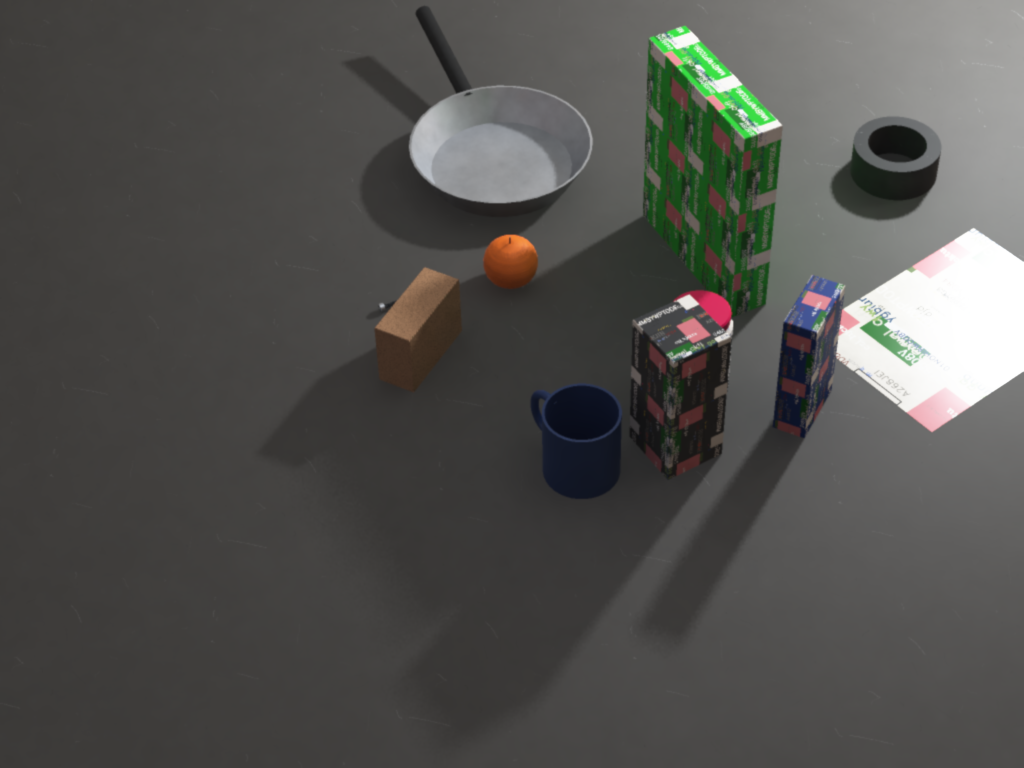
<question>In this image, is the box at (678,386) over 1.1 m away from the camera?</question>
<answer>yes</answer>
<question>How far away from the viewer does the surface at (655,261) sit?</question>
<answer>roughly 2.55 m</answer>
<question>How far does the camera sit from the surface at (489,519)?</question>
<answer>roughly 2.26 m</answer>
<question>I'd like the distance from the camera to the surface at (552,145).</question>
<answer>roughly 2.70 m</answer>
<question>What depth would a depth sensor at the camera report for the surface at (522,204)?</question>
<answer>roughly 2.58 m</answer>
